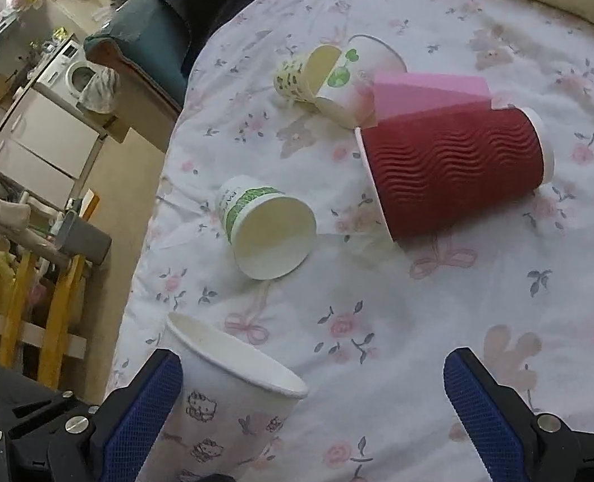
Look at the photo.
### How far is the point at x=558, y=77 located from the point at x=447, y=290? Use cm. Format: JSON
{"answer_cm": 23.8}

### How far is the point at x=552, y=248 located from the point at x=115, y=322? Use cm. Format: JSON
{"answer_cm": 144.1}

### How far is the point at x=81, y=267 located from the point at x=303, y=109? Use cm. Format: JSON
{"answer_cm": 137.3}

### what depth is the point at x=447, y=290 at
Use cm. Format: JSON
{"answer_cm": 22.1}

